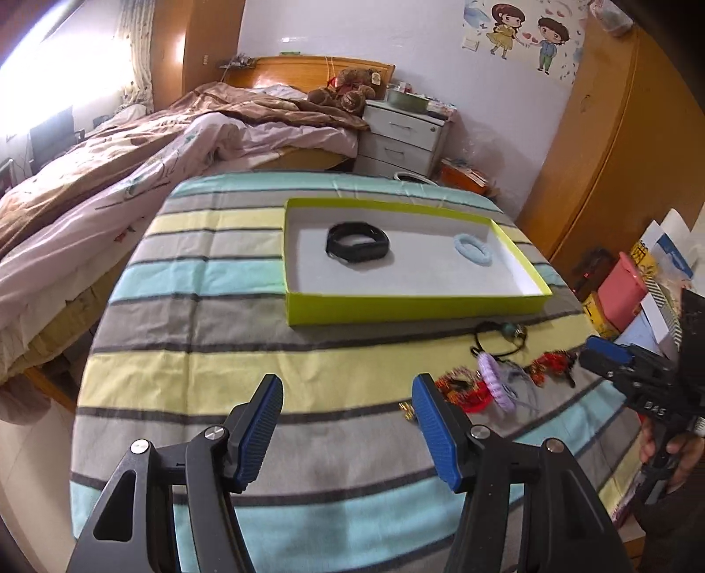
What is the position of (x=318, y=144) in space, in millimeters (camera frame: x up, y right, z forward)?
(656, -124, 939)

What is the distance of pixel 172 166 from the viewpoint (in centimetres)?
45.9

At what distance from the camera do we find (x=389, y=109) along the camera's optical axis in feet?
3.315

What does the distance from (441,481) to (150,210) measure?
69.3 cm

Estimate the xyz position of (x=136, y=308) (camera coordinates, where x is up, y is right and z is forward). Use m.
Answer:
(0.000, -0.177, 0.174)

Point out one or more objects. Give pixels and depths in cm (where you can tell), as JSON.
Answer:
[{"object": "black cord pendant", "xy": [502, 337]}, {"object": "wooden wardrobe", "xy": [617, 146]}, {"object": "light blue coil ring", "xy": [473, 250]}, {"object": "purple coil ring", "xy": [495, 381]}, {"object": "green-walled tray", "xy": [409, 308], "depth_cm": 20.6}, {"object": "striped cloth", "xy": [220, 273], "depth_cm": 22.0}]

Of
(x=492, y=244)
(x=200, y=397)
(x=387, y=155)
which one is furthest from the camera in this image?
(x=387, y=155)

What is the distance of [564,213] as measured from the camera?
2.458 ft

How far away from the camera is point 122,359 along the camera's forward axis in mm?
143

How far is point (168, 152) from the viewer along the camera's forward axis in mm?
468

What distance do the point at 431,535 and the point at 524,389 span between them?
147 mm

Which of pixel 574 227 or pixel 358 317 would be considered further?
pixel 574 227

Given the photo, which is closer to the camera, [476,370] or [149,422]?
[149,422]

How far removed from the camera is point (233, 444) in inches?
2.69

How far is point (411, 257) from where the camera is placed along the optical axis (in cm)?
28.0

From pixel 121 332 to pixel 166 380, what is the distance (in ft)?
0.215

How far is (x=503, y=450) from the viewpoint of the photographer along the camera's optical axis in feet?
0.206

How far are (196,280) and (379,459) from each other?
20.1 centimetres
